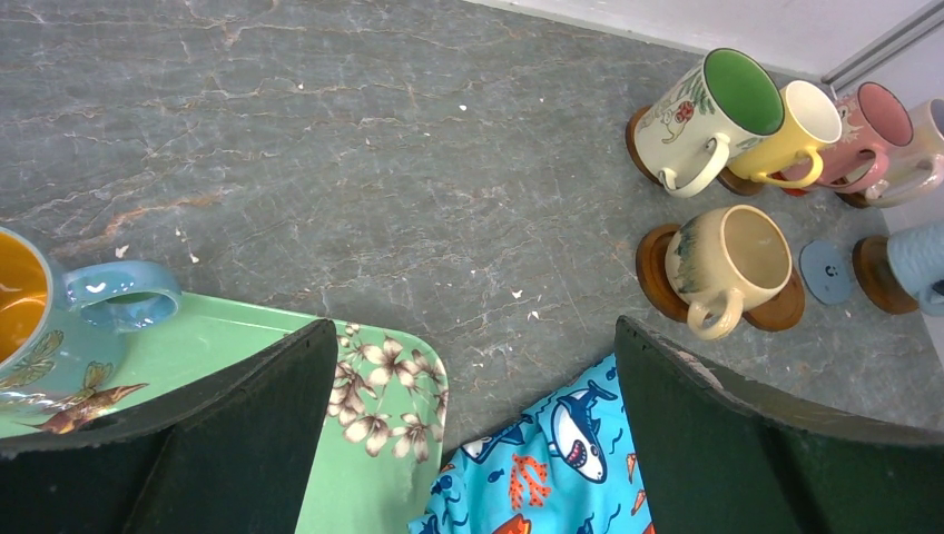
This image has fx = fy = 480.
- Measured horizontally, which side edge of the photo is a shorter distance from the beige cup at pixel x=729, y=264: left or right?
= right
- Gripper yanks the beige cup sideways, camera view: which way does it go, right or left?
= left
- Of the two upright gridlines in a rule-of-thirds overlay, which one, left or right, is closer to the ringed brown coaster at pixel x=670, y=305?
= right
